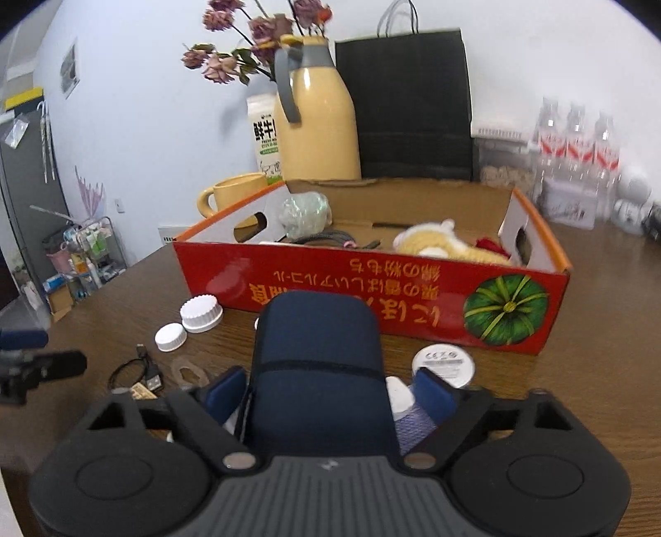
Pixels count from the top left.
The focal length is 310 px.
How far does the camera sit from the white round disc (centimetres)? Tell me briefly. 18.5 cm.
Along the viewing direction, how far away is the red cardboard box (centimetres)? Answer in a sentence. The camera is 20.5 cm from the red cardboard box.
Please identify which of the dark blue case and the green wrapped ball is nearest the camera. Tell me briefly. The dark blue case, I think.
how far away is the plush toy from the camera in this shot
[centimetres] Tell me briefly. Estimated at 20.7 cm.
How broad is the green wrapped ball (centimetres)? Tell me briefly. Approximately 6.9 cm.
